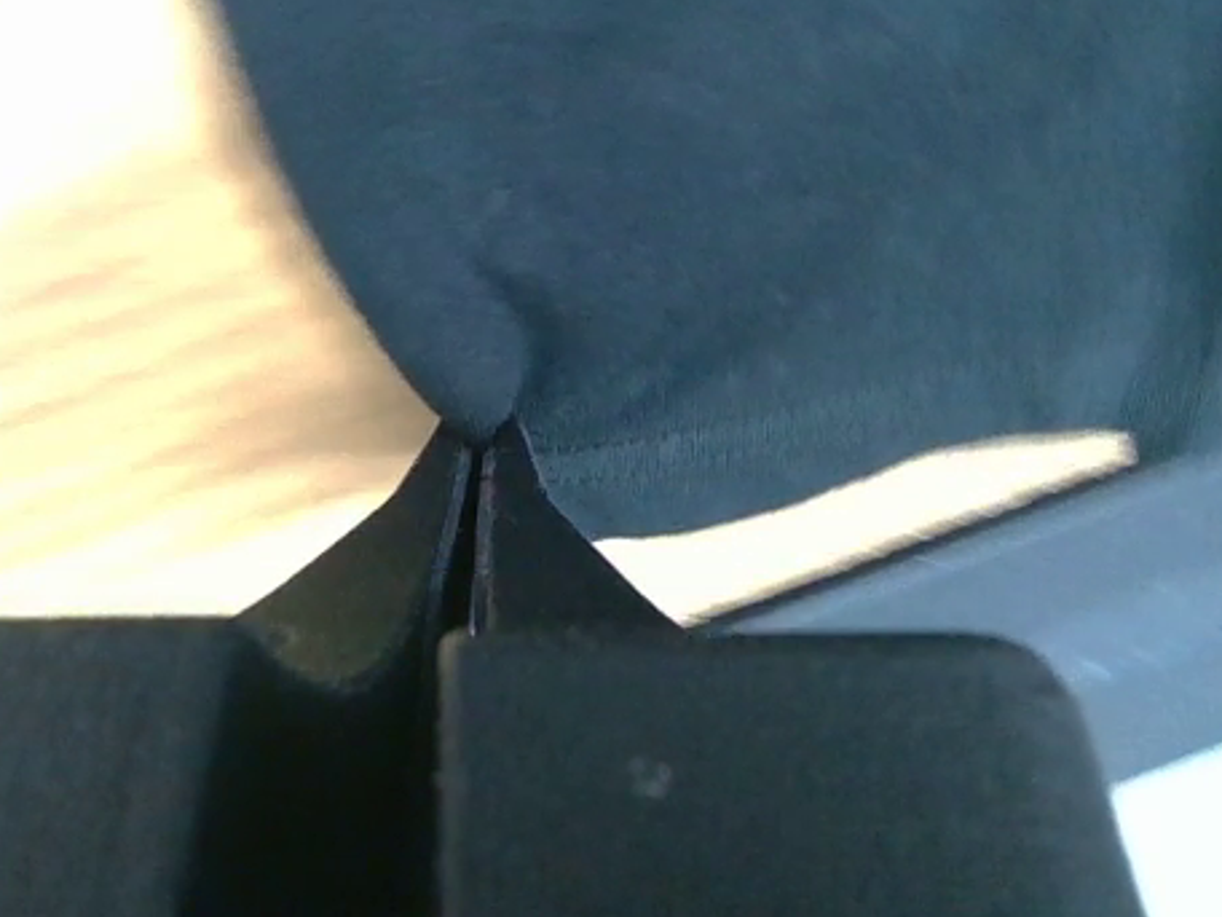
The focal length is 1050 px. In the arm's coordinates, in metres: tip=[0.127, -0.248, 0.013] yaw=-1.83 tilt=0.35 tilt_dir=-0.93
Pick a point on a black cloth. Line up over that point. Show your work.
Black cloth: pixel (805, 73)
Spot straight below the gripper: (474, 421)
Error right in the image ≈ 0.043 m
Error up in the image ≈ 0.049 m
Image right, in the arm's axes = (cos(yaw), sin(yaw)) = (cos(-1.83), sin(-1.83)) = (-0.256, -0.967)
Image up, in the arm's axes = (-sin(yaw), cos(yaw)) = (0.967, -0.256)
Move = error right × image right + error up × image up = 0.043 × (-0.256, -0.967) + 0.049 × (0.967, -0.256) = (0.036, -0.054) m
New position = tip + move = (0.127, -0.248) + (0.036, -0.054) = (0.163, -0.302) m
Length of the move = √(0.036² + (-0.054)²) = 0.065 m
Already lined up (within 0.02 m)? 0.065 ≥ 0.02, so no
